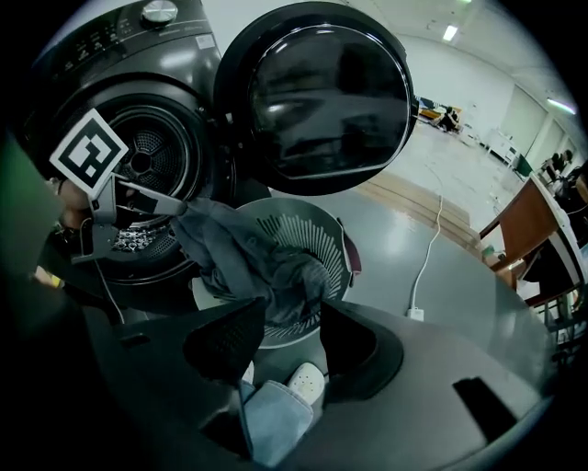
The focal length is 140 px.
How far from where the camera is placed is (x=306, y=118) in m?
0.226

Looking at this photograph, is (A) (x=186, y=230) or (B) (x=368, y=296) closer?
(A) (x=186, y=230)

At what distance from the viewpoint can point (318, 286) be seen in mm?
362

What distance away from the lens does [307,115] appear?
0.222 m

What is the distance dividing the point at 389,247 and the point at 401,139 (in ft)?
1.390

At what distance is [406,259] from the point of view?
474 millimetres

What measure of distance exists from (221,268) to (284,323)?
224 millimetres

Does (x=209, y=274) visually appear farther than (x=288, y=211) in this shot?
No

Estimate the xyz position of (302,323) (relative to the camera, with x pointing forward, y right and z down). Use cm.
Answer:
(33.2, 2.2, 24.2)

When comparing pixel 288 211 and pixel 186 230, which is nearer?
pixel 186 230

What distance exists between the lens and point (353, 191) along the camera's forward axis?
0.736 m

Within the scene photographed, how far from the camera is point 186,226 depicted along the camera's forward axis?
0.903 ft

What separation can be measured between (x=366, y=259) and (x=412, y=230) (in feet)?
0.971

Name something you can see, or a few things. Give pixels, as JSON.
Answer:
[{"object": "shoe", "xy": [302, 383]}]

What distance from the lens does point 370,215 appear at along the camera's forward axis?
2.042ft

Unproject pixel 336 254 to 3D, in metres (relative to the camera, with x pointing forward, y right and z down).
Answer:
(0.333, 0.105, 0.053)

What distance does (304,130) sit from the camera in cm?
24.4

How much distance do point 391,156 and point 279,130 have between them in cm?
27.9
